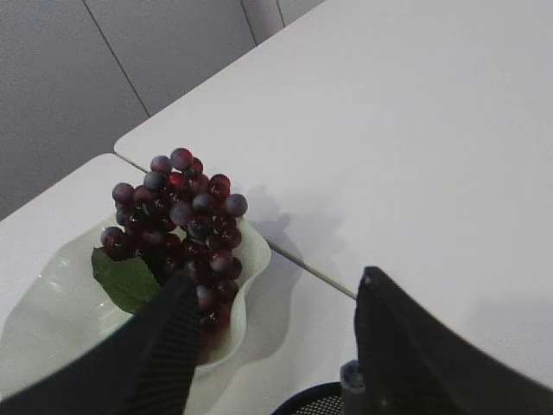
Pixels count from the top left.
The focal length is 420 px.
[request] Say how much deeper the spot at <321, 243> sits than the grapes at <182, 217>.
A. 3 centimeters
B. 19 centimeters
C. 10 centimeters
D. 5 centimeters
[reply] D. 5 centimeters
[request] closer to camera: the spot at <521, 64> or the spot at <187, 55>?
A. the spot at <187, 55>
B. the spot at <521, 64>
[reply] B. the spot at <521, 64>
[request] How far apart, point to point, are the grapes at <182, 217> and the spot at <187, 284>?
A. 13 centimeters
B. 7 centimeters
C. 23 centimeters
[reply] C. 23 centimeters
